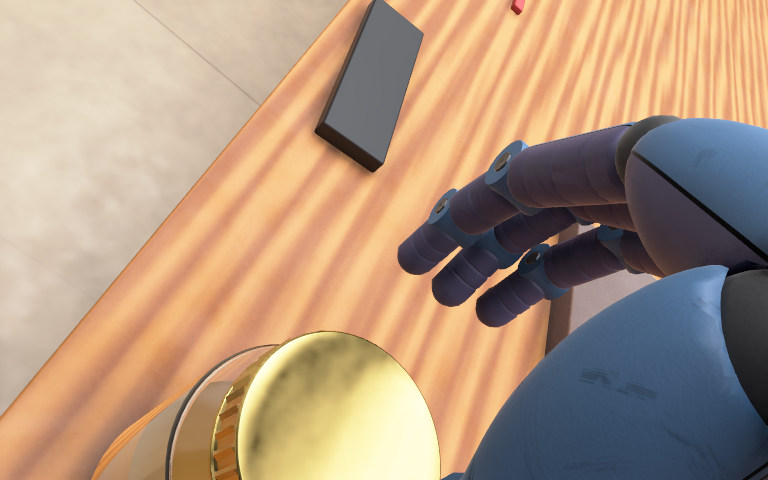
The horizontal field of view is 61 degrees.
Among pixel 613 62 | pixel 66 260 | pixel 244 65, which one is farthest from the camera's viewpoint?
pixel 244 65

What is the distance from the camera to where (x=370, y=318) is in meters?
0.388

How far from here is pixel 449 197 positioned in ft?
0.684

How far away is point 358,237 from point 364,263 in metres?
0.018

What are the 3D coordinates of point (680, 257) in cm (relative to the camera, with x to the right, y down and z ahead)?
(4.6, 0.3, 10.1)

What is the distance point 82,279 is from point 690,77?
989 millimetres

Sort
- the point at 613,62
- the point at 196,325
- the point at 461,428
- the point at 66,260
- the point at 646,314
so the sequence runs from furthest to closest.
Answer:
the point at 66,260
the point at 613,62
the point at 461,428
the point at 196,325
the point at 646,314

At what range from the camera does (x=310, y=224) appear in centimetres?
39.2

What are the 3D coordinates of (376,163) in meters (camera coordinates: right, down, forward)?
(-0.005, -0.051, 0.435)

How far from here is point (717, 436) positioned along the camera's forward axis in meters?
0.077

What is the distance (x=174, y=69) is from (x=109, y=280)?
0.508 meters

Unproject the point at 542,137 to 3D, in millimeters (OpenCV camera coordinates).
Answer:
(147, -95, 606)

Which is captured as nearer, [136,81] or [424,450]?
[424,450]

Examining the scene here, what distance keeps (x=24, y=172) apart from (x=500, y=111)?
0.864 meters

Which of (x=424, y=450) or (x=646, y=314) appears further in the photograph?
(x=424, y=450)

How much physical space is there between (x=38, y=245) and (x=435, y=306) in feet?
2.811

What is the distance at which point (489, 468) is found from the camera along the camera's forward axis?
0.314 ft

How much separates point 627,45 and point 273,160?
24.41 inches

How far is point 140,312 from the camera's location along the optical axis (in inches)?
12.06

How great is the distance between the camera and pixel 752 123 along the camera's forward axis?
1021 mm

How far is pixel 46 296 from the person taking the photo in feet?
3.348

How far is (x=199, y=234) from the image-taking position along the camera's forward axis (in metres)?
0.343

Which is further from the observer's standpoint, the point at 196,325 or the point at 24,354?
the point at 24,354
